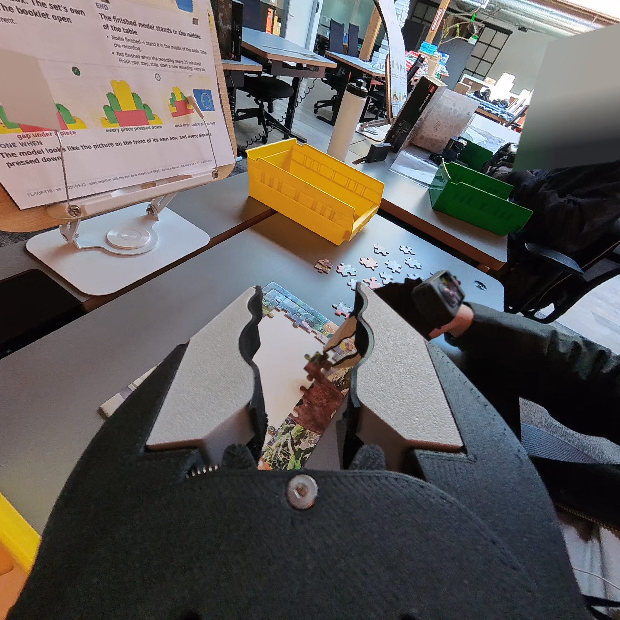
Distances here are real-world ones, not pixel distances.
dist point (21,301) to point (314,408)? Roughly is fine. 16 in
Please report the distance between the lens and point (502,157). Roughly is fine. 42 in
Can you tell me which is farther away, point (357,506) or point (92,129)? point (92,129)
